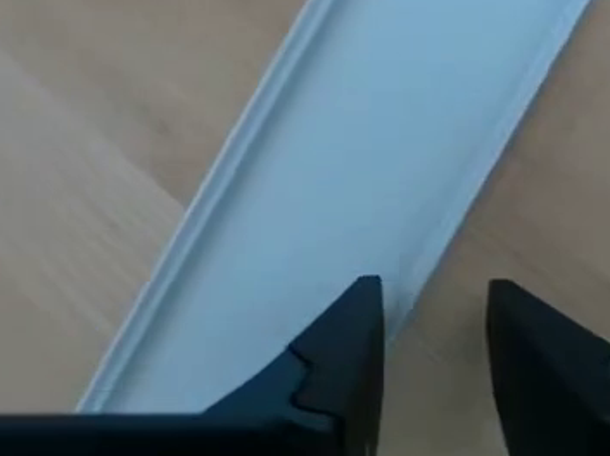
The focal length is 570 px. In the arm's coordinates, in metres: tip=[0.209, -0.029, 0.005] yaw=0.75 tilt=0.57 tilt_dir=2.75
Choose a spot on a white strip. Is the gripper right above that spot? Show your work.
White strip: pixel (443, 12)
Spot straight below the gripper: (438, 301)
Offset right in the image ≈ 0.002 m
Offset up in the image ≈ 0.061 m
Image right, in the arm's axes = (cos(yaw), sin(yaw)) = (cos(0.75), sin(0.75)) = (0.732, 0.682)
Image up, in the arm's axes = (-sin(yaw), cos(yaw)) = (-0.682, 0.732)
Move = offset right * image right + offset up * image up = 0.002 * (0.732, 0.682) + 0.061 * (-0.682, 0.732) = (-0.040, 0.046) m
Target = tip + move = (0.209, -0.029) + (-0.040, 0.046) = (0.169, 0.017) m
Distance to move = sqrt((-0.040)^2 + 0.046^2) = 0.061 m
Lined up (within 0.02 m)? 0.061 >= 0.02, so no
